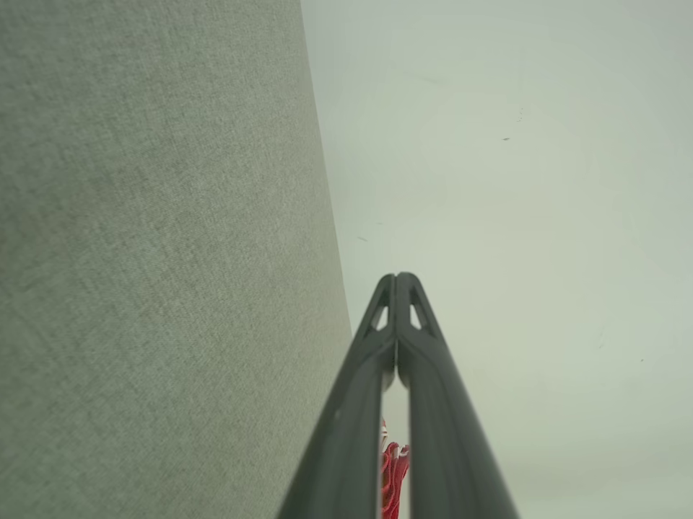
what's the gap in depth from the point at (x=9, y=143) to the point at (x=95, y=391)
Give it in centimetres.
3 centimetres.

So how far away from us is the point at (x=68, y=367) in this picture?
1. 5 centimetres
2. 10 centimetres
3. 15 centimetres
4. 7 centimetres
3.

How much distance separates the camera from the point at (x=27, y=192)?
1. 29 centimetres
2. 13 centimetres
2.

